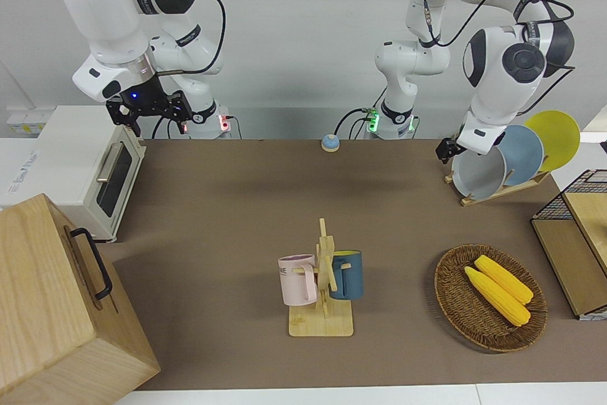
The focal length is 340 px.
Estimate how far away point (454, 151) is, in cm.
83.9
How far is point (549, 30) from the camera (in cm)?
62.9
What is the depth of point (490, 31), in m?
0.647
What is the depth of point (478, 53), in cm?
64.9
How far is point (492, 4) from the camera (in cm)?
76.0
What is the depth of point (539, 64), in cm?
57.6
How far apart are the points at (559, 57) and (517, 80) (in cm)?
13.4
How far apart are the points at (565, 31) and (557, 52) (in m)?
0.037
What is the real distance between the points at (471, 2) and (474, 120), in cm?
29.4
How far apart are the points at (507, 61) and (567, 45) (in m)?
0.146
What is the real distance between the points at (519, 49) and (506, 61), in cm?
2.8
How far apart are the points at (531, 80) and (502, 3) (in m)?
0.282
